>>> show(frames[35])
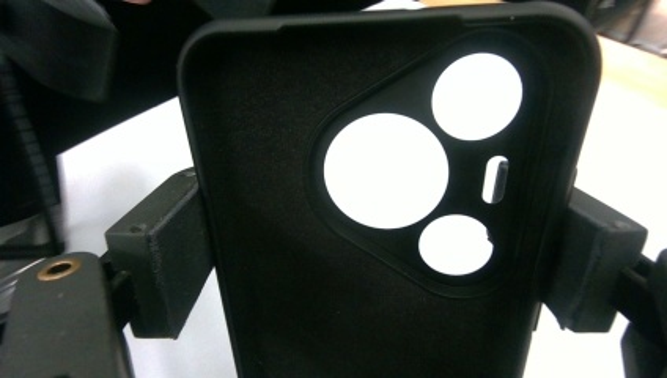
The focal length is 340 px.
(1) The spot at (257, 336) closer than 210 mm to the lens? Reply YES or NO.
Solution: YES
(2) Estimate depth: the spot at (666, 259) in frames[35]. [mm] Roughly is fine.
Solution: 66
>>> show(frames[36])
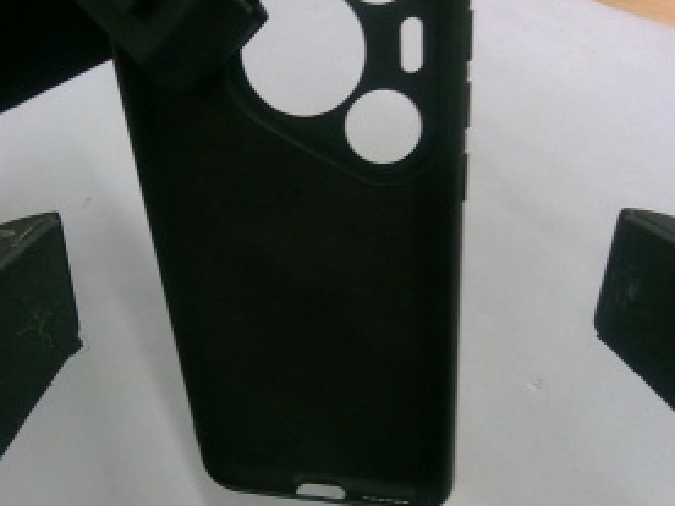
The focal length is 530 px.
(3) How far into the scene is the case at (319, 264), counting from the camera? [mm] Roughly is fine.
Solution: 136
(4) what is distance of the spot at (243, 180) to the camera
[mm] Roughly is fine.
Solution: 129
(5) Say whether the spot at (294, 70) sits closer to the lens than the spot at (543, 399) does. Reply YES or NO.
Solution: NO
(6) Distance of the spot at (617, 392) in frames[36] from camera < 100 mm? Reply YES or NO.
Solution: NO
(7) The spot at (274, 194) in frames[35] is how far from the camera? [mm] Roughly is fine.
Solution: 76
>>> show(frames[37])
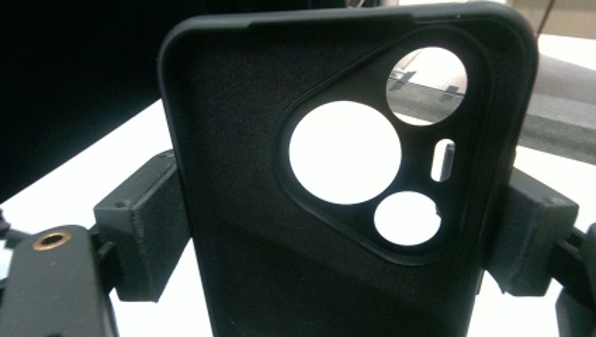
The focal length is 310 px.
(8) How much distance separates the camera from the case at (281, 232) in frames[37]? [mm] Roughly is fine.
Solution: 88
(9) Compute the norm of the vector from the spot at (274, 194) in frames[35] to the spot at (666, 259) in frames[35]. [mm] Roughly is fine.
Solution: 79
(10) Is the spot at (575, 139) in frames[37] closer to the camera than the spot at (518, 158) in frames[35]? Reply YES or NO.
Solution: NO
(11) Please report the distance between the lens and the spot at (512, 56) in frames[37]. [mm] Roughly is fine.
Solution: 68
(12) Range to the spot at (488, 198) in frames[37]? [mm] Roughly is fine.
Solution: 78
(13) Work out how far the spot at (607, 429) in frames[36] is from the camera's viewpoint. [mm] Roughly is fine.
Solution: 211
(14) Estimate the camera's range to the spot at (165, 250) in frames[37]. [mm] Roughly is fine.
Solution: 81
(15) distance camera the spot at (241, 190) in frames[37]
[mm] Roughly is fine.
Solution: 84
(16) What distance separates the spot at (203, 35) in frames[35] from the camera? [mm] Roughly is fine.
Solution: 70
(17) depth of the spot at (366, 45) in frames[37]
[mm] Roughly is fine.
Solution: 70
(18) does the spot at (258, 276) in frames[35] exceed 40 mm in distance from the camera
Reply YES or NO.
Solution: YES
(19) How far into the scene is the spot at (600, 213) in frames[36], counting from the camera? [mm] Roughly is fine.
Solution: 272
